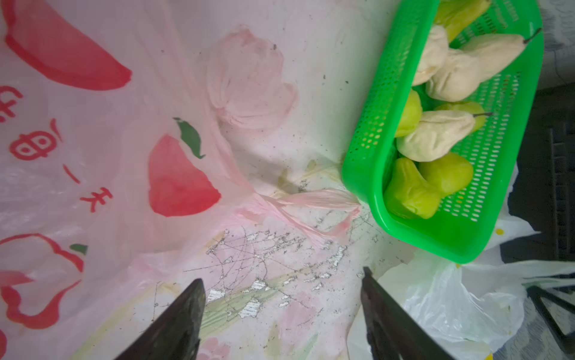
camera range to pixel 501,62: 12.3 inches
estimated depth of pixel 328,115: 11.2 inches
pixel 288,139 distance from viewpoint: 10.3 inches
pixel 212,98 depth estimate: 8.7 inches
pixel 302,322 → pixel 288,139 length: 9.9 inches
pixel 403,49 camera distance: 9.6 inches
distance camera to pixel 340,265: 12.6 inches
